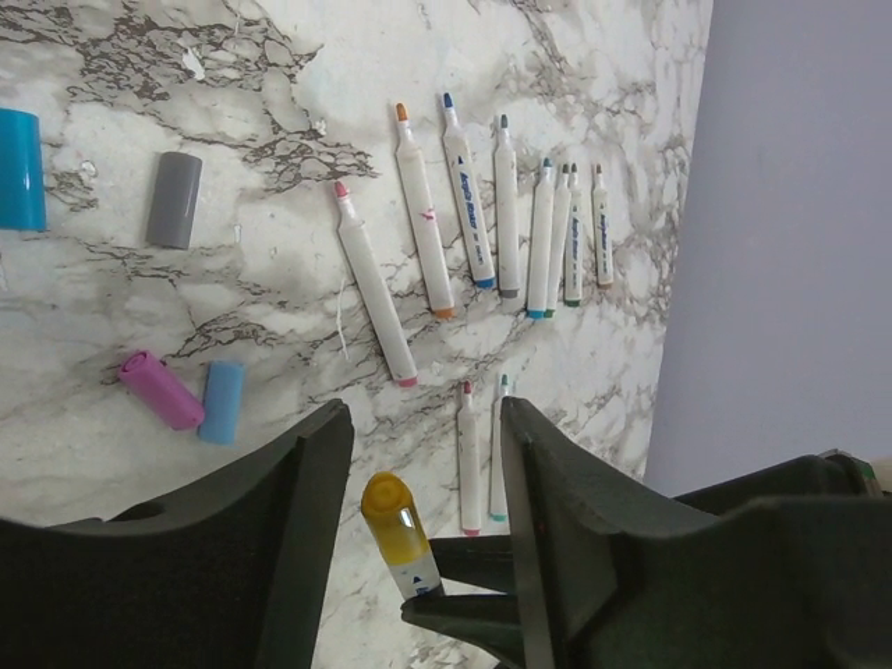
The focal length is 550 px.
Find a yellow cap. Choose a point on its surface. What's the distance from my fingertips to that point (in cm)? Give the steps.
Where the fingertips would meet: pixel (424, 410), depth: about 14.9 cm
Yellow cap: pixel (388, 508), depth: about 13.1 cm
Ahead = object depth - fingertip depth = 13.1 - 14.9 = -1.8 cm
Right of the fingertips: about -0.8 cm
Down from the fingertips: about 2.1 cm
Distance = sqrt(ahead^2 + right^2 + down^2) = sqrt((-1.8)^2 + (-0.8)^2 + 2.1^2) = 2.9 cm
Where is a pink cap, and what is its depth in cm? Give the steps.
Location: (144, 375)
Edge pixels: (128, 360), (197, 425)
Apparent size = sqrt((197 - 128)^2 + (425 - 360)^2) = 95 px
True size: about 3.2 cm
Distance = focal length * true size / apparent size = 550 * 3.2 / 95 = 18.5 cm
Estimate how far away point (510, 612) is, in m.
0.155
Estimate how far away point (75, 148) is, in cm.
15.8
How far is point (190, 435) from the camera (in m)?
0.202
